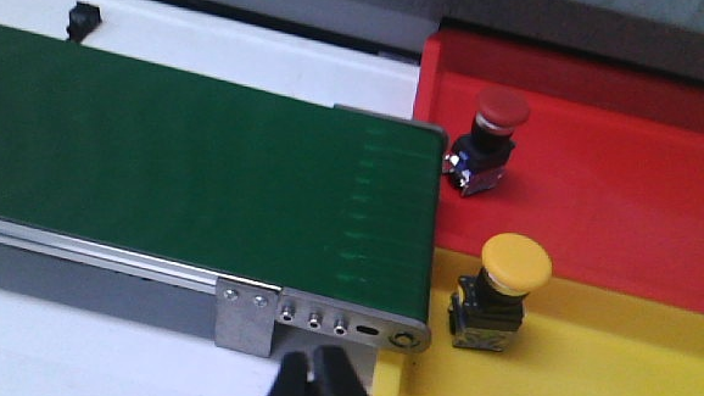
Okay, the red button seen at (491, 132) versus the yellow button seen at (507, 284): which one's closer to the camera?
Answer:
Pretty sure it's the yellow button.
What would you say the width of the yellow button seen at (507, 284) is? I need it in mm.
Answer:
The yellow button seen at (507, 284): about 36 mm.
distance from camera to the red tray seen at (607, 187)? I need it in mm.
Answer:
It's about 486 mm away.
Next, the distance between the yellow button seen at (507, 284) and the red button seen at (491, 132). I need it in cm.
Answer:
I'd say 13.7 cm.
